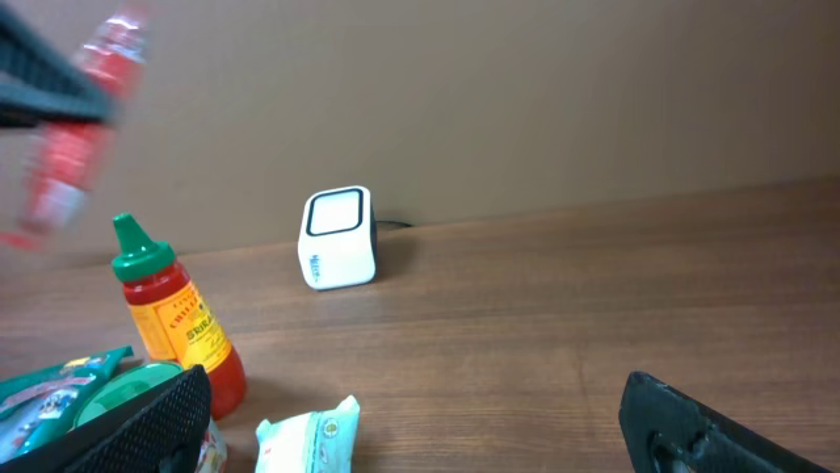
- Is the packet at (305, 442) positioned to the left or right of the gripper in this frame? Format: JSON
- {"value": "left"}
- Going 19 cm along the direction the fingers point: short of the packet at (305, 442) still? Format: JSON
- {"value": false}
